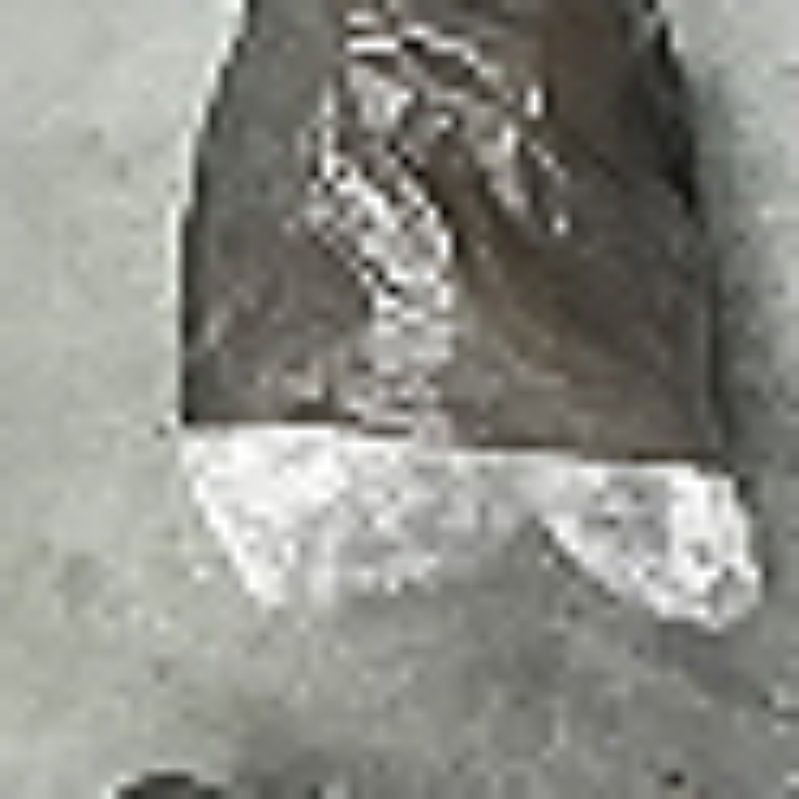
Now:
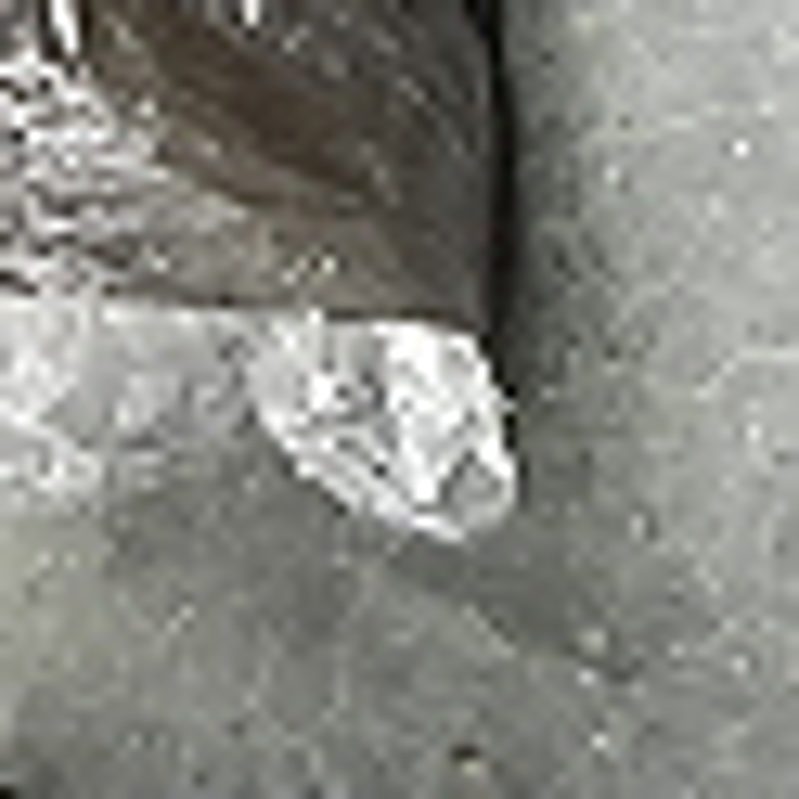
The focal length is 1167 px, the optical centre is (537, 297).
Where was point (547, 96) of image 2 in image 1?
[740, 268]
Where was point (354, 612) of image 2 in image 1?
[571, 667]
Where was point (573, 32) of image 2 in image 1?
[760, 219]
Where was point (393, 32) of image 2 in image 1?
[655, 239]
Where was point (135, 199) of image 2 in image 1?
[492, 374]
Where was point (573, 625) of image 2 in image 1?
[765, 684]
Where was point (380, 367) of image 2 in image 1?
[659, 494]
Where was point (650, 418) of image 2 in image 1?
out of view
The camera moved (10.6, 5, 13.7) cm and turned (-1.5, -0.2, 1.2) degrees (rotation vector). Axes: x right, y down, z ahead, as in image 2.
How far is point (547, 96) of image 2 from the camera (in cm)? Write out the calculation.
In image 1: (740, 268)
Lens distortion: small
With the camera's turn undone = (740, 268) rotated by (1.5, 0.2, -1.2) degrees = (743, 233)
Parallax in x = 743 − 547 = 196 px
Pixels from centre = 743 − 537 = 206 px
Depth = (focal length × move right − pixels from centre × move ahead) ÷ parallax = (1167 × 10.6 − 206 × 13.7) ÷ 196 = (12370.2 − 2822.2) ÷ 196 = 9548 ÷ 196 = 48.7 cm
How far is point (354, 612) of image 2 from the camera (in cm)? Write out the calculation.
In image 1: (571, 667)
Lens distortion: small
With the camera's turn undone = (571, 667) rotated by (1.5, 0.2, -1.2) degrees = (582, 633)
Parallax in x = 582 − 354 = 228 px
Pixels from centre = 582 − 537 = 45 px
Depth = (focal length × move right − pixels from centre × move ahead) ÷ parallax = (1167 × 10.6 − 45 × 13.7) ÷ 228 = (12370.2 − 616.5) ÷ 228 = 11753.7 ÷ 228 = 51.6 cm
